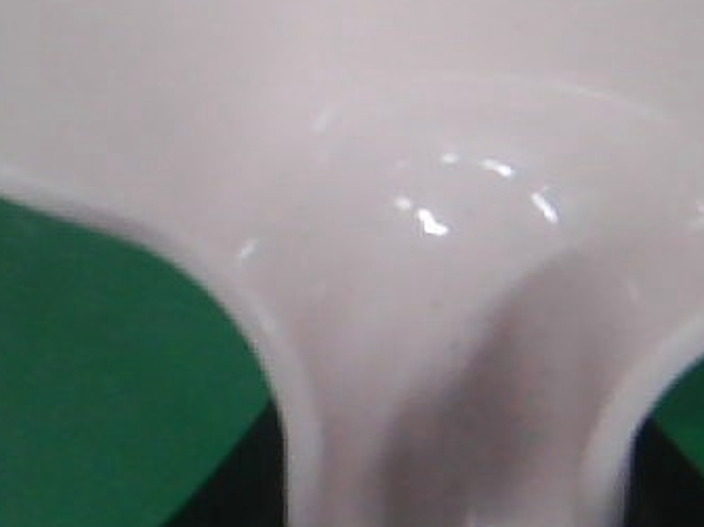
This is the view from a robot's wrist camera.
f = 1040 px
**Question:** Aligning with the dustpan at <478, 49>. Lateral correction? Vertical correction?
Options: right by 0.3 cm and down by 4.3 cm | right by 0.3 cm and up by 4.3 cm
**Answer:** right by 0.3 cm and up by 4.3 cm

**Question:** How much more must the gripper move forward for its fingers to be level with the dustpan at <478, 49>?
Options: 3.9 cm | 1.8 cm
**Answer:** 1.8 cm

